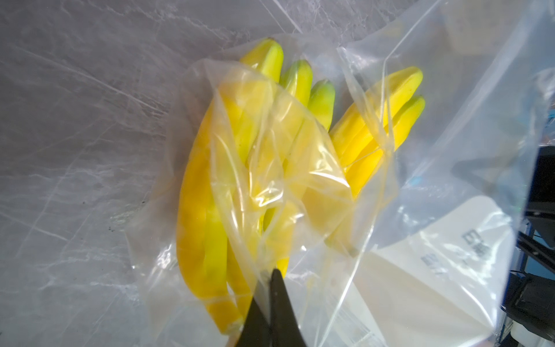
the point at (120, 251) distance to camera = 14.7 centimetres
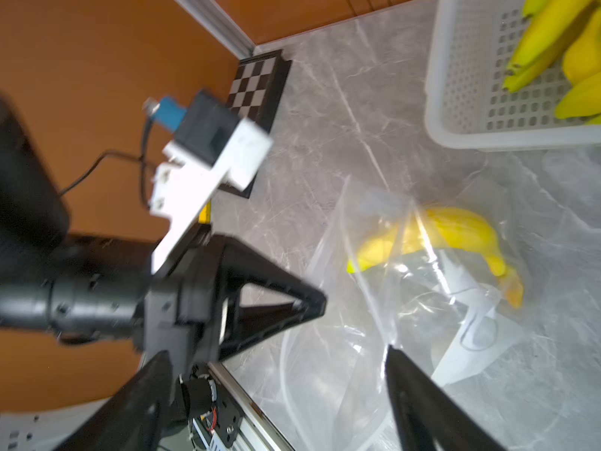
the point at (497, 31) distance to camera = 35.3 centimetres
